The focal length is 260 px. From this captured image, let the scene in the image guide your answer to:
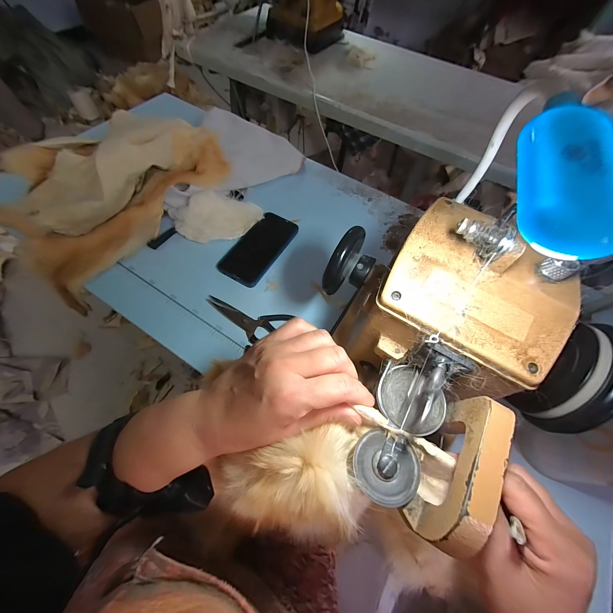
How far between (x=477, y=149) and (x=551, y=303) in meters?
0.655

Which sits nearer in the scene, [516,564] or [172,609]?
[516,564]

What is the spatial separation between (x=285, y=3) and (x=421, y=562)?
1338 mm

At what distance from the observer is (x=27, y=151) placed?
21.09 inches

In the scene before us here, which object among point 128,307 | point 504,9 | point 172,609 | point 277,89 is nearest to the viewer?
point 172,609

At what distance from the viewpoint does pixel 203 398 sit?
219mm

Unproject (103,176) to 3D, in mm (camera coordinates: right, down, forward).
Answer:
(-294, -188, 376)

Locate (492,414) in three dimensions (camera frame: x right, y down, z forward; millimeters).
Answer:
(131, 76, 184)

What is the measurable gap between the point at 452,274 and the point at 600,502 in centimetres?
39.2

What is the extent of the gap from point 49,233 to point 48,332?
46.41 inches

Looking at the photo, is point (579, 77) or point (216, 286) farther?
point (579, 77)

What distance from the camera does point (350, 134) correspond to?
4.554ft

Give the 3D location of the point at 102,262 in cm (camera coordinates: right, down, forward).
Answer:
(-35.1, -7.6, 44.8)

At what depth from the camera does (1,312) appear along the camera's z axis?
114.3 centimetres

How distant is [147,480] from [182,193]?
1.522 feet

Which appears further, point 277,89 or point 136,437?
point 277,89

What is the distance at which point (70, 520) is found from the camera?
0.679ft

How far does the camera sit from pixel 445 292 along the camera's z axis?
0.679 ft

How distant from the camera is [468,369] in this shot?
7.94 inches

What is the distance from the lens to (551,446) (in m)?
0.359

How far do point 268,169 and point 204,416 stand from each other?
1.782 ft

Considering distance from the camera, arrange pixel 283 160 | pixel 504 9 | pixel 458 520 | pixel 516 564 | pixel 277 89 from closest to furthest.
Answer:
pixel 458 520 < pixel 516 564 < pixel 283 160 < pixel 277 89 < pixel 504 9

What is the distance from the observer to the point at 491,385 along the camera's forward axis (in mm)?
213
